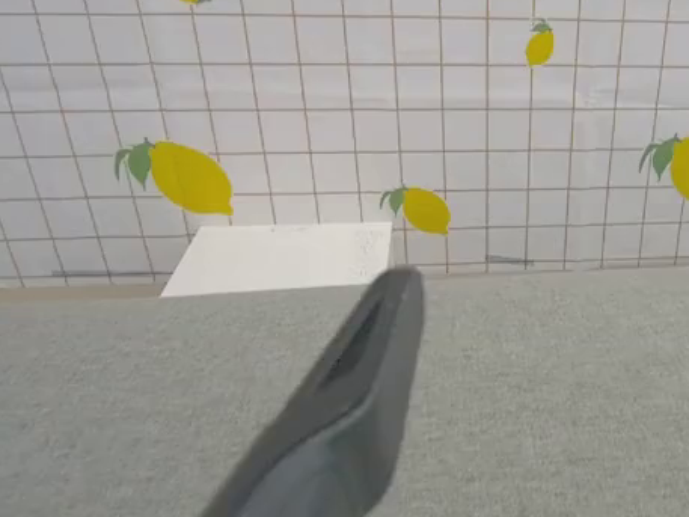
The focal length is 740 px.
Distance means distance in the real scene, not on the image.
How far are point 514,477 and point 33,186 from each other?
803 mm

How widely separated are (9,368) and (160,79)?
552mm

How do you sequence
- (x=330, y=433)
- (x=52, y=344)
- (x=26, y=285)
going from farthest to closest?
1. (x=26, y=285)
2. (x=52, y=344)
3. (x=330, y=433)

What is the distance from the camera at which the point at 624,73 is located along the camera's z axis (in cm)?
78.6

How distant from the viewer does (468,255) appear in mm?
923

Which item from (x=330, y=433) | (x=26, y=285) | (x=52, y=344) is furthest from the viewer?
(x=26, y=285)

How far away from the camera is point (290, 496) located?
0.075 m

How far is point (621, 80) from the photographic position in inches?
31.10

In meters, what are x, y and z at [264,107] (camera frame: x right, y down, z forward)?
(-0.083, -0.166, 0.851)

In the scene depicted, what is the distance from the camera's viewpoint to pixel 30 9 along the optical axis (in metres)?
0.822

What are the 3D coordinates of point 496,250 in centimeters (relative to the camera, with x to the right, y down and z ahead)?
(19.0, -1.0, 91.8)

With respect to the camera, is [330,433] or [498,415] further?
[498,415]

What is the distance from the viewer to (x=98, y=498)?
269 millimetres

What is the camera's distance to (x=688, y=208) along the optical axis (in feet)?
2.830

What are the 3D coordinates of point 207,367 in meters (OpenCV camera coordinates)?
(-0.054, 0.045, 0.331)

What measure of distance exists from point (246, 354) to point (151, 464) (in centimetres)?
6.9

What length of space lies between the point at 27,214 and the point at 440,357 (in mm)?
751

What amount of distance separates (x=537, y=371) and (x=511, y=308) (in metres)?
0.053

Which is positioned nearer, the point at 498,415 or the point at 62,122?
the point at 498,415

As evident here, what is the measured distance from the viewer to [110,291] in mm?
994

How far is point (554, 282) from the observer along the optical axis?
363mm

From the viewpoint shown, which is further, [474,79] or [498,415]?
[474,79]

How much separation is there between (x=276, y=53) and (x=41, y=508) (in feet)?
2.054
